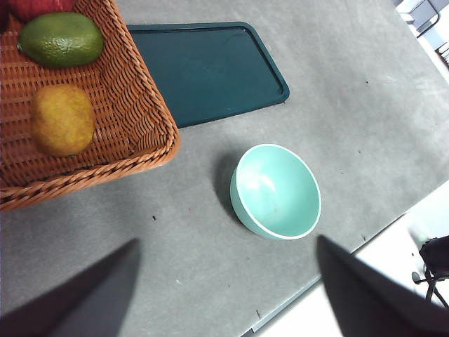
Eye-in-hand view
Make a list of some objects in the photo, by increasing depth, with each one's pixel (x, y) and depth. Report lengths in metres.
- yellow potato: [63, 119]; 0.292 m
- green avocado: [63, 39]; 0.324 m
- brown wicker basket: [136, 132]; 0.359 m
- mint green bowl: [274, 194]; 0.438 m
- dark green tray: [203, 72]; 0.473 m

